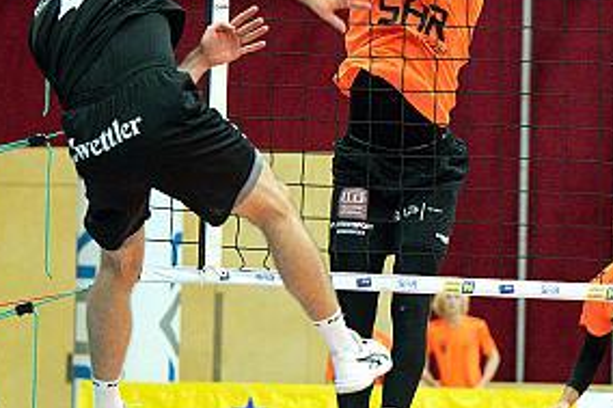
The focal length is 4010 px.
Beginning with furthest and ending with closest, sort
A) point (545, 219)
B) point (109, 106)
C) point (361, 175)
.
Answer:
1. point (545, 219)
2. point (361, 175)
3. point (109, 106)

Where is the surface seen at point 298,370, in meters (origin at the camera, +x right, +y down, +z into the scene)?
(-0.06, 1.36, 32.81)

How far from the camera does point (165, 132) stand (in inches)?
521

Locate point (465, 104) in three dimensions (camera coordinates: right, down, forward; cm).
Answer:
(129, -81, 3261)

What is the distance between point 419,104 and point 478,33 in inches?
644

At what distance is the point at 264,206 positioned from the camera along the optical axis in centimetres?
1377

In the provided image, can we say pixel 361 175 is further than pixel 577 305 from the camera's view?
No

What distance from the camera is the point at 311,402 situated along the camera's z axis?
27.8 meters

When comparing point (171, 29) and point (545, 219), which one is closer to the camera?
point (171, 29)

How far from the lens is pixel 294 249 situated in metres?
14.0

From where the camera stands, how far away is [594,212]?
32419mm

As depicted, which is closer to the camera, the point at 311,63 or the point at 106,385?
the point at 106,385

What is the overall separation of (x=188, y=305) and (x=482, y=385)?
3.37 metres

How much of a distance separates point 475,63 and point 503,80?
31 cm

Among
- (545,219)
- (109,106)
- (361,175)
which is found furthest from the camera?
(545,219)

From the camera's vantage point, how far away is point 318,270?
556 inches

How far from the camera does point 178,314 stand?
3094 cm

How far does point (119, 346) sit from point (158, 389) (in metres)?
13.2

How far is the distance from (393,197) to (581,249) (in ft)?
53.6

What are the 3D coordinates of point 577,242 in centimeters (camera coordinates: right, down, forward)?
(219, 31, 3231)

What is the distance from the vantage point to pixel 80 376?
30.1 m

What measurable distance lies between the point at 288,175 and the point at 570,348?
9.02 ft

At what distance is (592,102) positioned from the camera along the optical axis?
32667 mm
